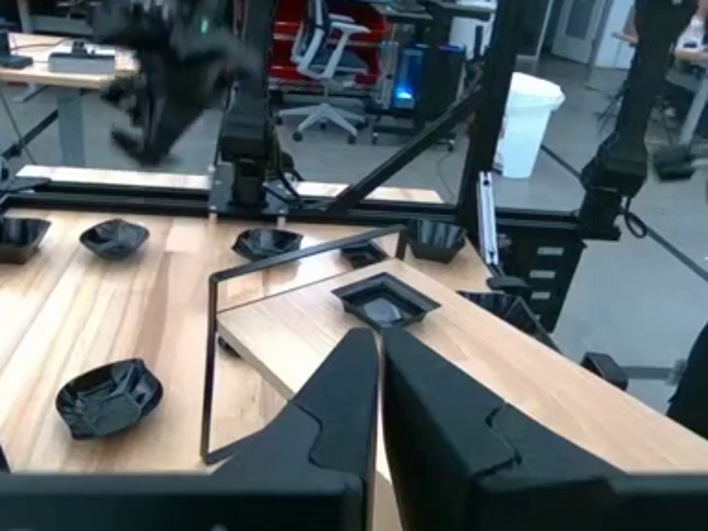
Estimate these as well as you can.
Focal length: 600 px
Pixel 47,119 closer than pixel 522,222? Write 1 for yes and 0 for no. 0
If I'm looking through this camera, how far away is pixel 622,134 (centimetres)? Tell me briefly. About 95.0 centimeters.
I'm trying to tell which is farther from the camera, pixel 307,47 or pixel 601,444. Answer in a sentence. It would be pixel 307,47.
